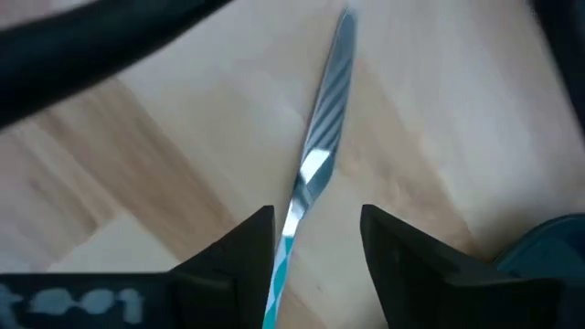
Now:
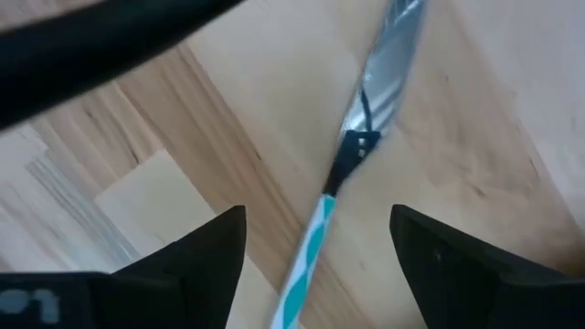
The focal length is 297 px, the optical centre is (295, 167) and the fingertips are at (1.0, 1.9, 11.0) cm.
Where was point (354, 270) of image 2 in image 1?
[312, 292]
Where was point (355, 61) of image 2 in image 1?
[300, 113]
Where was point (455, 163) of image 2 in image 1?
[384, 191]
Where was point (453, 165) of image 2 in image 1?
[382, 194]
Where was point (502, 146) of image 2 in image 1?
[415, 175]
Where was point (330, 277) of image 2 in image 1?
[293, 301]
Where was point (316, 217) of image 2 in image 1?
[279, 253]
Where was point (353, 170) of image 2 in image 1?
[308, 207]
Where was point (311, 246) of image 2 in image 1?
[277, 280]
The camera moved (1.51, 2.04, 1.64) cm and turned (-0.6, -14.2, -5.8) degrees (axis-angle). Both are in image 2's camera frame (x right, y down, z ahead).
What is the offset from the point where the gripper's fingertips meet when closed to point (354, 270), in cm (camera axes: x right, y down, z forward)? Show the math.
In image 1: (312, 292)
Lens distortion: small
Corrected for the turn = (312, 292) rotated by (0.6, 14.2, 5.8) degrees = (375, 298)
Shift in y = 298 - 270 = 28 px
Pixels from centre = 298 - 167 = 131 px
Depth = (focal length * move down - pixels from centre * move ahead) / shift = (297 * 2.04 - 131 * 1.64) / 28 = (605.88 - 214.84) / 28 = 391.04 / 28 = 14.0 cm
Right of the camera = (x - centre x) * depth / focal length = (354 - 295) * 14.0 / 297 = 2.8 cm
Down from the camera = (y - centre y) * depth / focal length = (270 - 167) * 14.0 / 297 = 4.9 cm
From the fingertips = (right, down, depth) - fingertips = (2.8, 4.9, 14.0) - (1.0, 1.9, 11.0) = (1.8, 3.0, 3.0) cm
Between the fingers? no
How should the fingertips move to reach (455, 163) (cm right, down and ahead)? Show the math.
In image 1: (384, 191)
Lens distortion: small
Corrected for the turn = (384, 191) rotated by (0.6, 14.2, 5.8) degrees = (469, 204)
Shift in y = 204 - 163 = 41 px
Pixels from centre = 204 - 167 = 37 px
Depth = (focal length * move down - pixels from centre * move ahead) / shift = (297 * 2.04 - 37 * 1.64) / 41 = (605.88 - 60.68) / 41 = 545.2 / 41 = 13.3 cm
Right of the camera = (x - centre x) * depth / focal length = (455 - 295) * 13.3 / 297 = 7.2 cm
Down from the camera = (y - centre y) * depth / focal length = (163 - 167) * 13.3 / 297 = -0.2 cm
From the fingertips = (right, down, depth) - fingertips = (7.2, -0.2, 13.3) - (1.0, 1.9, 11.0) = (6.2, -2.1, 2.3) cm
Between the fingers? no
